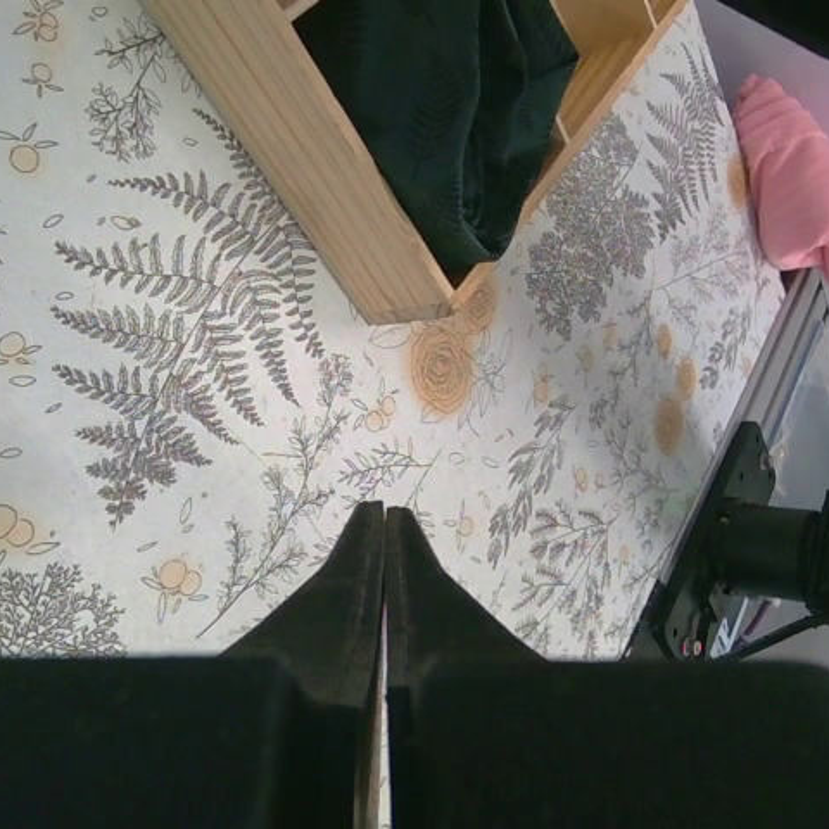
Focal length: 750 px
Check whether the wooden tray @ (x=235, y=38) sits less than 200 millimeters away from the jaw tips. yes
